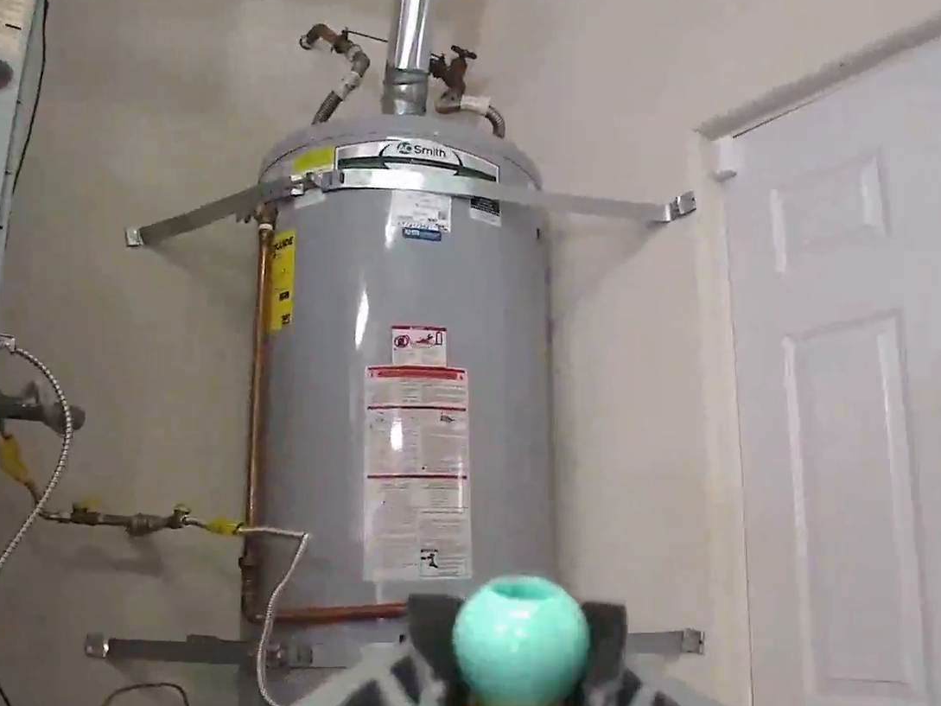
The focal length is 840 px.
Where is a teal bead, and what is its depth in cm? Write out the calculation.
Position in the image: (518, 630)
Endpoints: (453, 644), (588, 644)
Size in pixels = 588 - 453 = 135 px
Physical size ≈ 1.7 cm
Distance from the camera = focal length · physical size / size in pixels = 840 · 1.7 / 135 = 10.6 cm
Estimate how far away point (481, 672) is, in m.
0.105
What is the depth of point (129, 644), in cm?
159.9
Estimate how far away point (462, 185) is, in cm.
160.3
